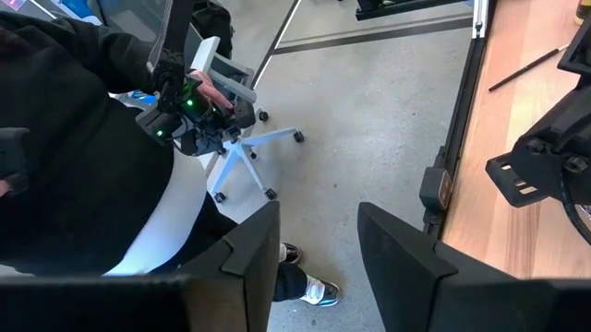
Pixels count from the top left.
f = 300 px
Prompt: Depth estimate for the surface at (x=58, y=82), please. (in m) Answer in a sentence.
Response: That's 0.46 m.

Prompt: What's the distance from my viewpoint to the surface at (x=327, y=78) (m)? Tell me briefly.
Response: Estimated at 2.01 m.

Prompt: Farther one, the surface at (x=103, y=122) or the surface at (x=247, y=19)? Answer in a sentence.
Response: The more distant is the surface at (x=247, y=19).

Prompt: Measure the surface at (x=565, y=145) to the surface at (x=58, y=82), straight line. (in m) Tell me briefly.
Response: 0.61 m

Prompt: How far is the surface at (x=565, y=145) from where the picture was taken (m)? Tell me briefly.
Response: Depth: 0.20 m.

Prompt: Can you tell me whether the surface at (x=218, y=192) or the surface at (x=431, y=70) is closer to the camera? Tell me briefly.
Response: The surface at (x=431, y=70), it seems.

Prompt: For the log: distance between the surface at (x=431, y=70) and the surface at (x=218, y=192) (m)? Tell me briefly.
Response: About 1.46 m.

